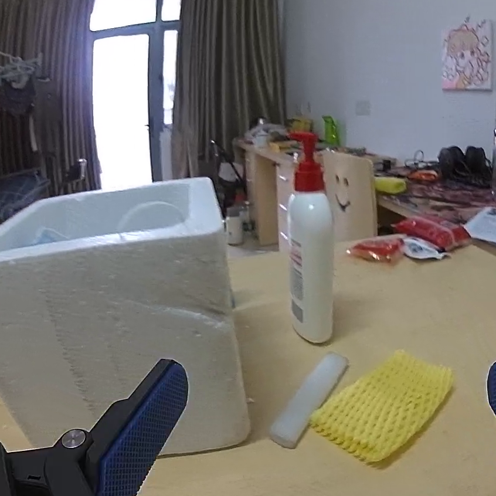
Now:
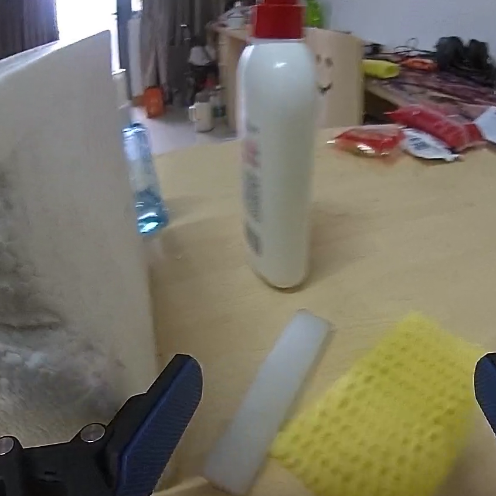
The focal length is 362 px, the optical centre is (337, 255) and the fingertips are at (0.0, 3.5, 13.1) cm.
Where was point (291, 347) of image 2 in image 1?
[323, 372]
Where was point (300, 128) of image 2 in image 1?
[326, 242]
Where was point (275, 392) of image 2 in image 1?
[312, 394]
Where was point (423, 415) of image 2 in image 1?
[401, 400]
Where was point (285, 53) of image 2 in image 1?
[315, 199]
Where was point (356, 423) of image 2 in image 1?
[359, 404]
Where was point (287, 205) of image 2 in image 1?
[319, 290]
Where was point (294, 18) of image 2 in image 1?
[318, 178]
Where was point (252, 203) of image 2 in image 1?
[297, 288]
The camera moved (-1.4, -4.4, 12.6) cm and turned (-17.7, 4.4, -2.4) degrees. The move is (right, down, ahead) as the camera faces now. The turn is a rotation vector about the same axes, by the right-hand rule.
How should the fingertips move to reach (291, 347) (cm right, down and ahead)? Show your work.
In image 1: (323, 372)
Lens distortion: small
Corrected for the turn = (323, 372) rotated by (17.7, -4.4, 2.4) degrees = (294, 255)
Disparity in y = 255 - 347 = -92 px
Pixels from centre = 255 - 255 = 0 px
Depth = (focal length * move down - pixels from centre * move ahead) / disparity = (362 * (-4.4) - 0 * 12.6) / (-92) = (-1592.8 - 0) / (-92) = -1592.8 / (-92) = 17.3 cm
Right of the camera ~ -2.2 cm
Down from the camera ~ 4.6 cm
Offset = (right, down, depth) - fingertips = (-2.2, 4.6, 17.3) - (0.0, 3.5, 13.1) = (-2.2, 1.1, 4.2) cm
Between the fingers? no
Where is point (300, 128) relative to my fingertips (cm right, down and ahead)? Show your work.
In image 1: (326, 242)
Lens distortion: small
Corrected for the turn = (326, 242) rotated by (17.7, -4.4, 2.4) degrees = (299, 123)
Disparity in y = 123 - 128 = -5 px, too small to triangulate
Depth by eye ~ 16.4 cm
Right of the camera ~ -1.7 cm
Down from the camera ~ -6.0 cm
Offset = (right, down, depth) - fingertips = (-1.7, -6.0, 16.4) - (0.0, 3.5, 13.1) = (-1.7, -9.5, 3.3) cm
Between the fingers? no
